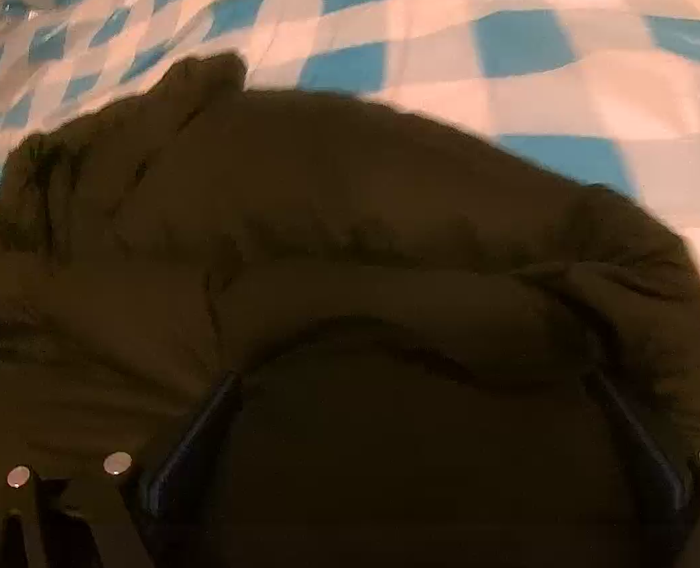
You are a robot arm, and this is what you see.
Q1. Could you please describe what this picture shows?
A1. A dark, bulky piece of padded-looking fabric lies bunched up on a blue-and-white checked surface, with parts of a gripper visible at the bottom edge.

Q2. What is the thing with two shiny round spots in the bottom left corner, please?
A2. Part of the gripper

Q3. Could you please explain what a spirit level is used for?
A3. A spirit level is used to check whether a surface is perfectly horizontal or vertical.

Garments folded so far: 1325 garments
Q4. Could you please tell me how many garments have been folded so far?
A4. 1325 garments

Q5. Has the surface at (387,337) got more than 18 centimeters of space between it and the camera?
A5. No

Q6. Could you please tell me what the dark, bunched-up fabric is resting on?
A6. It is resting on a blue-and-white checked surface.

